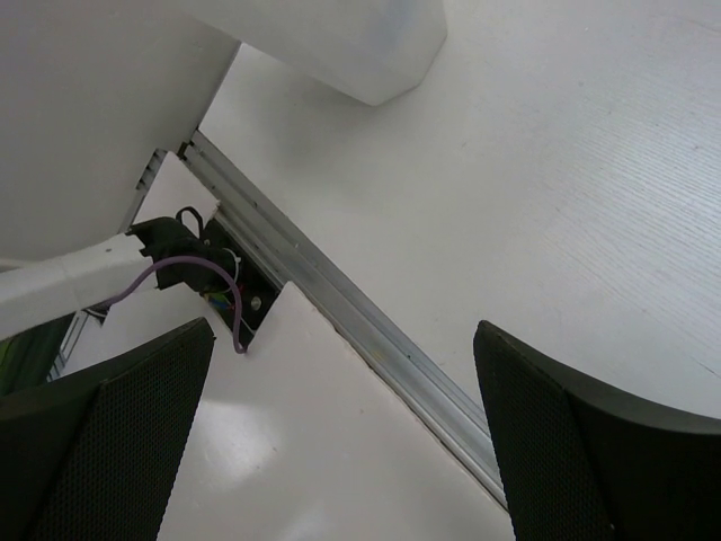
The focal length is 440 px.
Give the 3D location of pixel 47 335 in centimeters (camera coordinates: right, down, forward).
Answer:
(-69.1, 12.8, 96.3)

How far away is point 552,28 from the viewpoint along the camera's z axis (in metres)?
0.438

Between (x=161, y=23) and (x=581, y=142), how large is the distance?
654 mm

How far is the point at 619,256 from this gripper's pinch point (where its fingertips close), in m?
0.332

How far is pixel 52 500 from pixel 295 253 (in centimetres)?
53.3

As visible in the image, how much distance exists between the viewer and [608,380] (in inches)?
14.86

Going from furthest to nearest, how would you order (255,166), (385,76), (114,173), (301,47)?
(114,173)
(255,166)
(385,76)
(301,47)

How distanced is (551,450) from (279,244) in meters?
0.557

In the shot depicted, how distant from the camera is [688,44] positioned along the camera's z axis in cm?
37.2

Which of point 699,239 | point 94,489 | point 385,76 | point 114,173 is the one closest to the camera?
point 94,489

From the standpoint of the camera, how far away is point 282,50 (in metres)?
0.414

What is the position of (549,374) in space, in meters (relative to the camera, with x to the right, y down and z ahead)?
(0.041, 0.021, 0.096)

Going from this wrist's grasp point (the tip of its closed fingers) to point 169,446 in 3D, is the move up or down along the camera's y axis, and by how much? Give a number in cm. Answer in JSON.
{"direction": "down", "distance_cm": 2.9}

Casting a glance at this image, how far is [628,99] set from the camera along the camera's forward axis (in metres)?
0.393

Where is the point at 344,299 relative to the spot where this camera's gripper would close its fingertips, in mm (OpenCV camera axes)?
(-14, 10, 397)

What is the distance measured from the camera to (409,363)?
487 millimetres

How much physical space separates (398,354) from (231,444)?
299mm

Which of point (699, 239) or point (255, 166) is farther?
point (255, 166)

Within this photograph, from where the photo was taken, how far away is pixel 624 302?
1.237 feet

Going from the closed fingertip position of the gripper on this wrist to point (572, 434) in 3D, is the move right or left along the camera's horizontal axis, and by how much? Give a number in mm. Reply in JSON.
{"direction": "right", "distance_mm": 46}

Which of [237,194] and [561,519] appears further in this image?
[237,194]

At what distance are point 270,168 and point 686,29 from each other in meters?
0.495

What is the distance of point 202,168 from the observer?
0.747 m

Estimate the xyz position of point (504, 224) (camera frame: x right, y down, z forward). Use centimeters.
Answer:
(14.4, -5.3, 44.3)

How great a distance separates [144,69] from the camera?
2.349 feet

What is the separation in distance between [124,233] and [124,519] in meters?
0.523

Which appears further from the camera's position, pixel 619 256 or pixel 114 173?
pixel 114 173
